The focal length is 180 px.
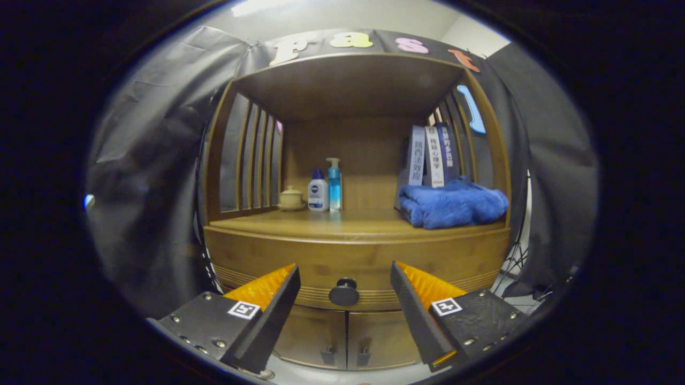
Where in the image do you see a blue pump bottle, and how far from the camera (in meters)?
(334,184), 0.547 meters

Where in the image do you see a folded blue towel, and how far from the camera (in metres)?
(455, 204), 0.225 metres

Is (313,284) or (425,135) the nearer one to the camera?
(313,284)

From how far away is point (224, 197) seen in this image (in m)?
0.597

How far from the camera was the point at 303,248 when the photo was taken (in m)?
0.234

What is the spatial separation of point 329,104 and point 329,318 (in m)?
0.632

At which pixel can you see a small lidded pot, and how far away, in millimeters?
[290,198], 530 millimeters

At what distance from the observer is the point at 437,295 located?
85mm

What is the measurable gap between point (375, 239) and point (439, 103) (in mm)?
515

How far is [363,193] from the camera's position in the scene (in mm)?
618

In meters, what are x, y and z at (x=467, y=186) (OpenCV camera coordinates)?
(0.255, -0.031, 0.307)

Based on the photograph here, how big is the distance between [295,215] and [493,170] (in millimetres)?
463

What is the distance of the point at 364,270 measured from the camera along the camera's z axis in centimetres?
22.6

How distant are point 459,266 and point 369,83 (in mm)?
506

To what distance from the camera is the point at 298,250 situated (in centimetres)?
23.5

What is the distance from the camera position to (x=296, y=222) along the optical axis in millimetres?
334

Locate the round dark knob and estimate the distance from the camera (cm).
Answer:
[343, 292], 19.2 cm

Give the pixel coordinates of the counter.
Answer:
(342, 222)

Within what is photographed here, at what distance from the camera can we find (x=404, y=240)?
0.225 meters

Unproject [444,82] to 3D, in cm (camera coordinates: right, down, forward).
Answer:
(25.6, -35.4, 30.2)

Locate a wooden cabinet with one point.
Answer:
(257, 256)

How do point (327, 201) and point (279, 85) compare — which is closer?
point (279, 85)
